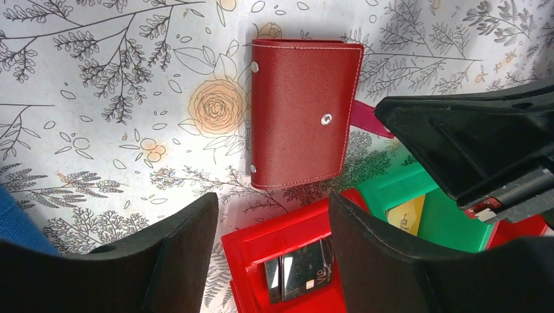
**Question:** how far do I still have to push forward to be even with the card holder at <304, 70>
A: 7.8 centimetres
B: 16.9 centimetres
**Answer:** A

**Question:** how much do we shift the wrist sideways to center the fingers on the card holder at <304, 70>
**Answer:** 1.9 centimetres to the right

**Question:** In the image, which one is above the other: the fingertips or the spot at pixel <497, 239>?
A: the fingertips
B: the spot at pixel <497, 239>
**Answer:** A

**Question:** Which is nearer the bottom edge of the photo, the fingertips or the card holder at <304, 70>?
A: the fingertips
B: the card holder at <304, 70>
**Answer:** A

